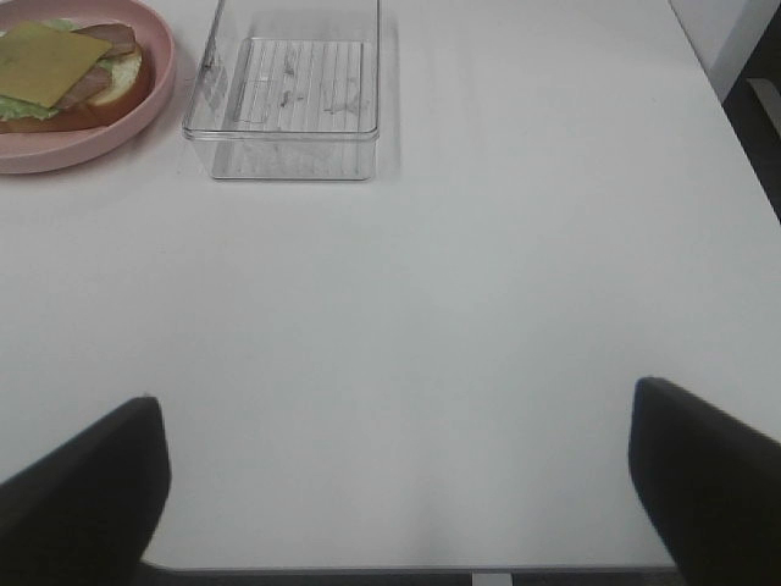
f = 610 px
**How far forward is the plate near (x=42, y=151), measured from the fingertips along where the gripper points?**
0.328 m.

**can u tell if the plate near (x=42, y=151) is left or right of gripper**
I'd say left.

